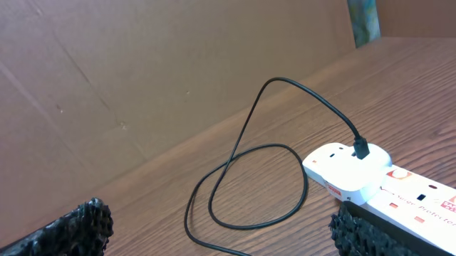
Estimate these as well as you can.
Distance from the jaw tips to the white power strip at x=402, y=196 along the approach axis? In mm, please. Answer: 109 mm in the pointing direction.
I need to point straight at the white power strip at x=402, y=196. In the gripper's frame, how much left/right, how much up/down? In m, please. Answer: Go 0.176 m right and 0.087 m down.
